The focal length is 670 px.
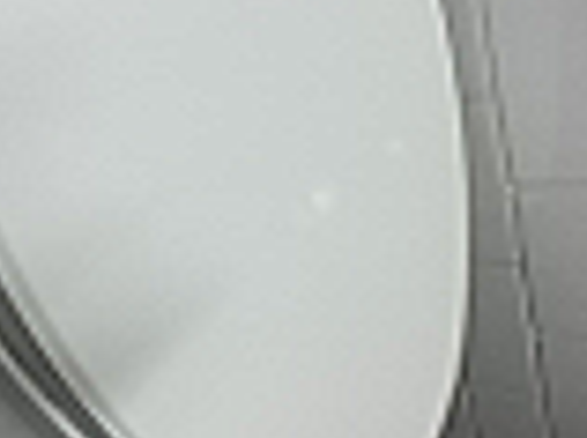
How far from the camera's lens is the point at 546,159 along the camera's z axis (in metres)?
0.505

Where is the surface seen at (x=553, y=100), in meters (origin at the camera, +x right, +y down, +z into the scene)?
(0.190, -0.087, 0.483)

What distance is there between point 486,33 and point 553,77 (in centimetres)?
5.8

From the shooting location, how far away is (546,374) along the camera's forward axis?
0.590m

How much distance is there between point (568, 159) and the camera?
19.55 inches

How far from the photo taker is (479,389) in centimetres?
63.6

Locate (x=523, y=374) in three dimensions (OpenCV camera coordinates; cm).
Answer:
(21.1, 14.3, 60.2)

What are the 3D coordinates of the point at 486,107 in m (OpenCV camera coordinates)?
(0.150, -0.086, 0.514)

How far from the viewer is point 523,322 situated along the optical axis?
0.577 metres

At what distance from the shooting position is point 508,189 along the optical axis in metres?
0.531

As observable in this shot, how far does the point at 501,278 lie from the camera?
22.39 inches

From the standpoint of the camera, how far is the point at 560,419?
603 mm

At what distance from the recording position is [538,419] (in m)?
0.615
